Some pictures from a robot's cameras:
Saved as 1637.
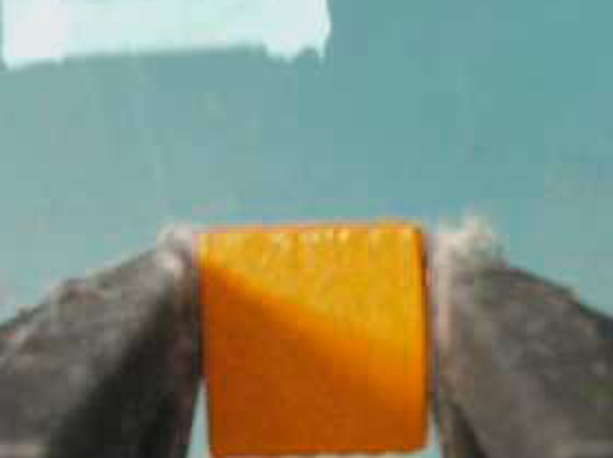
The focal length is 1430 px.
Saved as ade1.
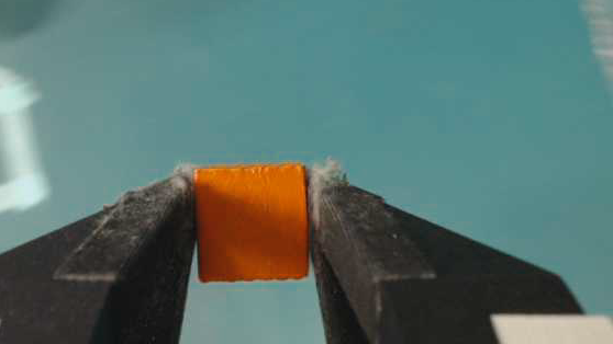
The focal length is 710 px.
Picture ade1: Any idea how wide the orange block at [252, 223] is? Roughly 22 mm.
